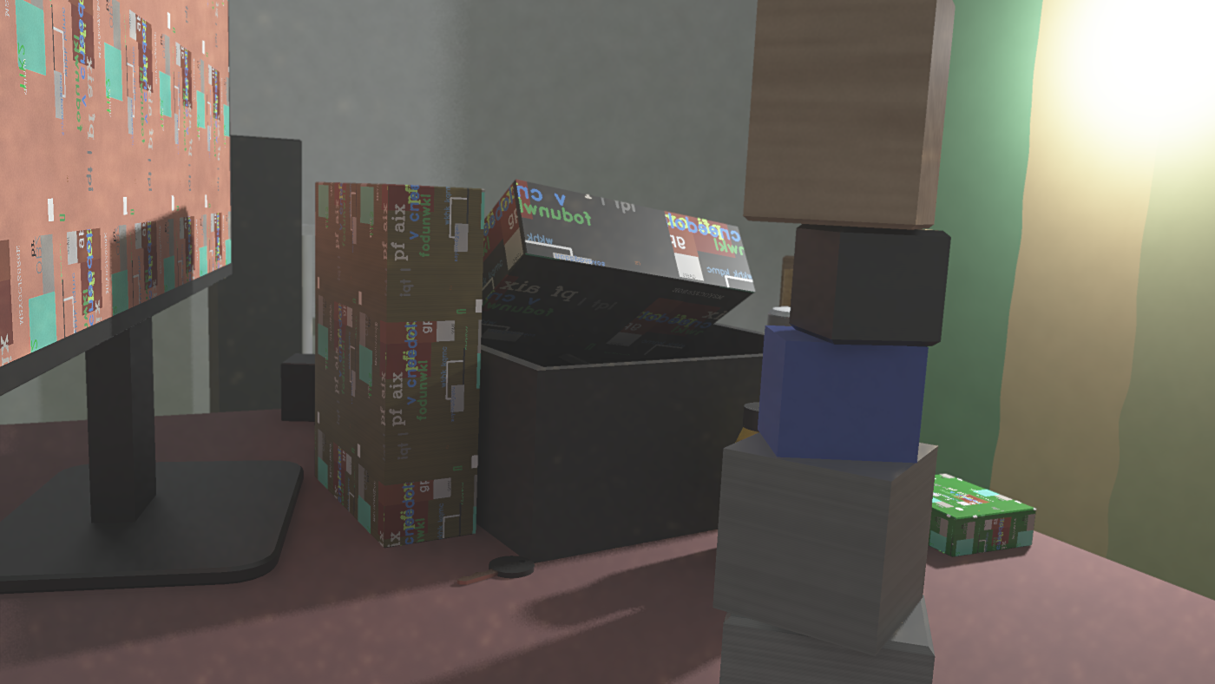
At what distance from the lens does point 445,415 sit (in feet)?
1.957

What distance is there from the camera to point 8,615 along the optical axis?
47.6 centimetres

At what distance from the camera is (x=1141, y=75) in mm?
898

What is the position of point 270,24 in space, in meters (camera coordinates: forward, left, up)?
(2.913, 1.042, 0.980)

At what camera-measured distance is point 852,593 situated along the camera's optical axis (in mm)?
215

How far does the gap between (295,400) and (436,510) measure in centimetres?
34.8

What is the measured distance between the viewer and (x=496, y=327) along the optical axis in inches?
28.79

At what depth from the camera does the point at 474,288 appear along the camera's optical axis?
1.948 ft

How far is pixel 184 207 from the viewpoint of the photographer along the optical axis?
0.668m

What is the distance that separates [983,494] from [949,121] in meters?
0.587

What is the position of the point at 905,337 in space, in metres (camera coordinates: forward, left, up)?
(0.218, -0.069, 0.001)

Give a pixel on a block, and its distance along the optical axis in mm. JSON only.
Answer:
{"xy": [840, 398], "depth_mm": 222}

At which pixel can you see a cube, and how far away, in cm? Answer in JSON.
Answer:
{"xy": [870, 285], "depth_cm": 21.5}

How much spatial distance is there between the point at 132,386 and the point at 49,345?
178 millimetres

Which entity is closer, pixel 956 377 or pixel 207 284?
pixel 207 284

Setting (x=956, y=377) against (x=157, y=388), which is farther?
(x=157, y=388)

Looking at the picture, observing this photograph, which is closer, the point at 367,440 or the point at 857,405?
the point at 857,405

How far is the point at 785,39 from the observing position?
212mm

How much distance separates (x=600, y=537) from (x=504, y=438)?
8.8 centimetres
